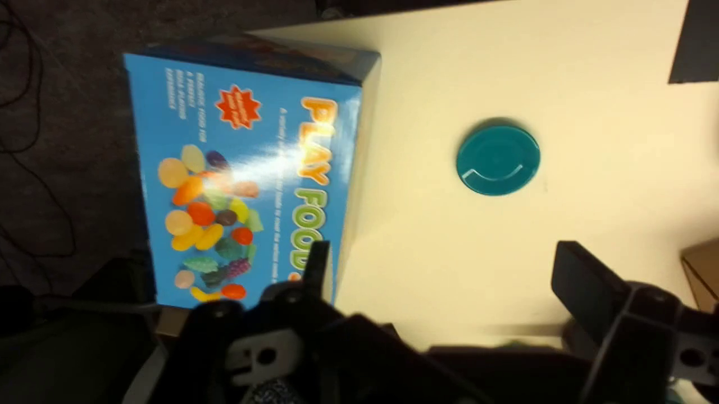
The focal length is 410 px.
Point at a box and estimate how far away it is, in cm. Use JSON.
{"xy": [253, 111], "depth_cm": 36.2}
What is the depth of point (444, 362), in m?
0.09
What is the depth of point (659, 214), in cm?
52.7
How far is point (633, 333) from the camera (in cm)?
9.2
